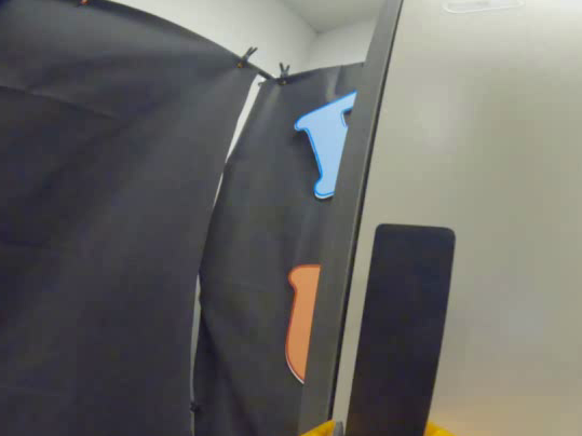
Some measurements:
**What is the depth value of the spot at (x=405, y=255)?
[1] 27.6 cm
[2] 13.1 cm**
2

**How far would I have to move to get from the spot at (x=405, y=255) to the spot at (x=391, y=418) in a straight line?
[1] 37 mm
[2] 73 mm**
2

